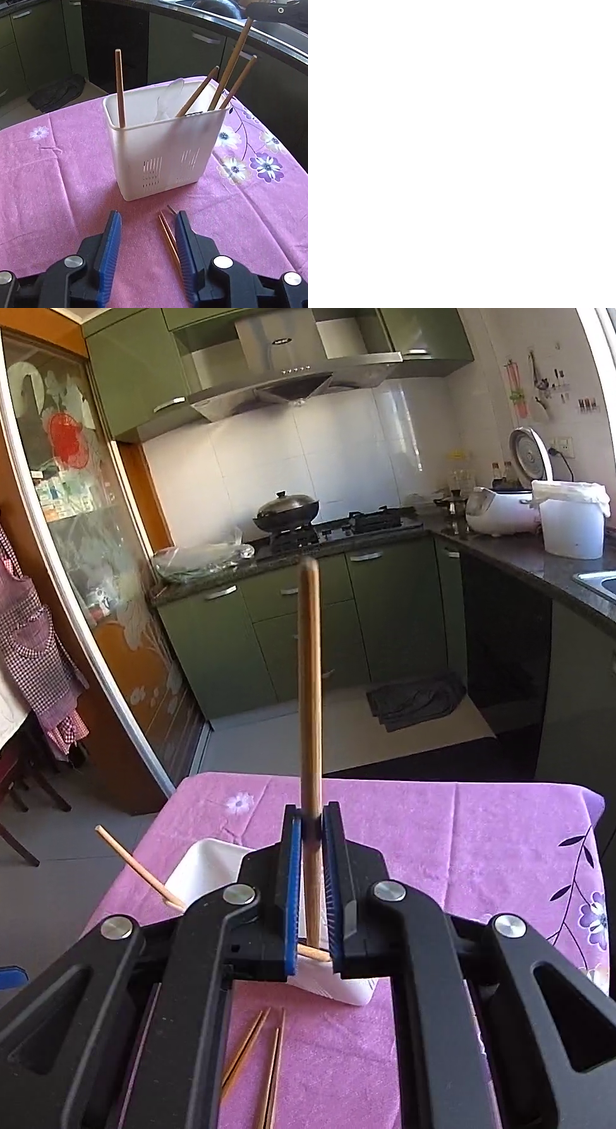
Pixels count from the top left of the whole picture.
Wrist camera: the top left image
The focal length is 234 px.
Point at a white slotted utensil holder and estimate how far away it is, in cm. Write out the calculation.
Position in the image: (164, 156)
Edges: (111, 149), (223, 124)
Apparent size = √((223 - 111)² + (149 - 124)²) = 115 px
Physical size ≈ 13.9 cm
Depth = focal length · physical size / apparent size = 234 · 13.9 / 115 = 28.3 cm
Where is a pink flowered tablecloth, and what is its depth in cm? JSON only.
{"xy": [43, 186], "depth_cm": 36.8}
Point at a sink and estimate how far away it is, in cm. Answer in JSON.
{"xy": [293, 34], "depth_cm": 83.4}
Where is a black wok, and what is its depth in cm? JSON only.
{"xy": [219, 6], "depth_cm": 84.9}
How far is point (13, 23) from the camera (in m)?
1.176
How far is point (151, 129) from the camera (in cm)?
24.3
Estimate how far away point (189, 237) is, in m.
0.093
